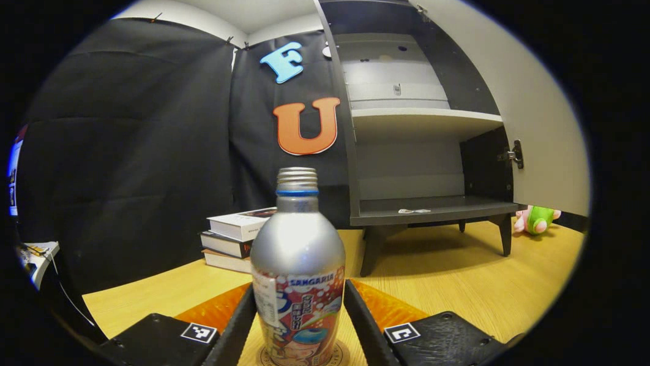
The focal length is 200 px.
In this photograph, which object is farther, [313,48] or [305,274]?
[313,48]

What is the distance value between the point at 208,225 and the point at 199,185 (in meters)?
0.202

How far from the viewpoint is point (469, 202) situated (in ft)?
1.148

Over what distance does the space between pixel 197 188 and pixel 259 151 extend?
13.21 inches

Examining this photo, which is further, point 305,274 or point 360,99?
point 360,99

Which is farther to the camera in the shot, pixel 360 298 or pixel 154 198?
pixel 154 198

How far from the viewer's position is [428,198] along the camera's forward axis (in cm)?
48.8

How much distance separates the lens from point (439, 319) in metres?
0.061

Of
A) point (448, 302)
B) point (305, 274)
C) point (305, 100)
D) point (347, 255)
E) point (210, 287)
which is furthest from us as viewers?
point (305, 100)

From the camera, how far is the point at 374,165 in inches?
21.74

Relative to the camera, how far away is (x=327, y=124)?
784 millimetres

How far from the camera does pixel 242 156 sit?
0.847 m

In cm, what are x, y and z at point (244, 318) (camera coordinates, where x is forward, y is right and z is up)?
(8.5, -4.7, -9.3)

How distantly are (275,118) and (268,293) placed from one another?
2.933ft

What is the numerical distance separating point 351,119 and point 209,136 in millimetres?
721

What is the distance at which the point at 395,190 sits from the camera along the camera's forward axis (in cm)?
54.6

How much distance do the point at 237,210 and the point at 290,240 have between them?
0.839 meters

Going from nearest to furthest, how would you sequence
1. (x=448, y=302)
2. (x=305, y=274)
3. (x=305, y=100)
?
1. (x=305, y=274)
2. (x=448, y=302)
3. (x=305, y=100)

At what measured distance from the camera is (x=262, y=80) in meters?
0.900

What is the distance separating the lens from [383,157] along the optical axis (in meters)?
0.546

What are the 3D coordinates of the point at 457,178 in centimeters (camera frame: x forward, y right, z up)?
(50.7, 41.0, 2.3)

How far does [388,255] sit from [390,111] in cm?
36.9

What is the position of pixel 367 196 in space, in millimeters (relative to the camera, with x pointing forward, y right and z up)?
(561, 125, -43)
